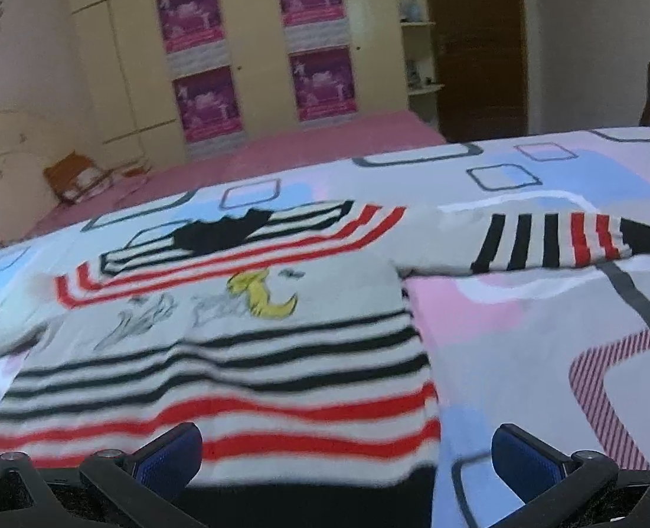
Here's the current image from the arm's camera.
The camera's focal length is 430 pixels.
**Question:** is pixel 489,207 more distant from the lens than pixel 545,35
(yes/no)
**Answer:** no

**Question:** distance from camera to pixel 124,94 (mm)? No need to be exact.
**Answer:** Pixel 124,94 sits about 2489 mm away.

**Question:** Find a bed and give the pixel. (Use None if it's out of view.)
**Answer:** 644,326

